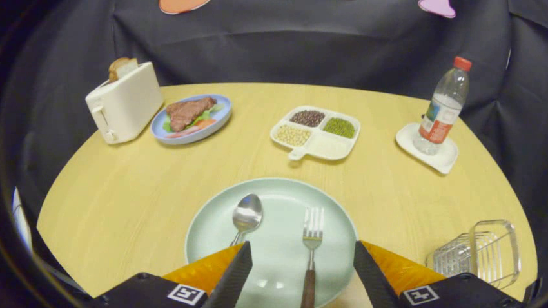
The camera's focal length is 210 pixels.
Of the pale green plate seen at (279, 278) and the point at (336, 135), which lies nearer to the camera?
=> That would be the pale green plate seen at (279, 278).
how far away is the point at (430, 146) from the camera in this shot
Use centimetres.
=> I'd estimate 32.5 centimetres.
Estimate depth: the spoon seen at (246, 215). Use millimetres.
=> Around 260 millimetres.
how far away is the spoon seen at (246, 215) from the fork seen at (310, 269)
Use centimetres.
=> The distance is about 11.2 centimetres.
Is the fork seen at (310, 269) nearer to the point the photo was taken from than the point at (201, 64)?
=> Yes
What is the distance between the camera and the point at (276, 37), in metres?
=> 0.633 metres, roughly.
